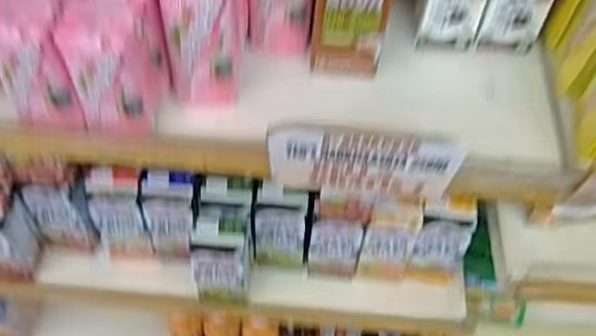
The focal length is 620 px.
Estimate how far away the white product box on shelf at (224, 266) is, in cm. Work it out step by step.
Endpoints: (245, 235), (245, 304)
Actual size ~ 7.3 cm
Size in the image = 304 - 235 = 69 px
Depth = focal length * actual size / size in the image = 620 * 7.3 / 69 = 65.6 cm
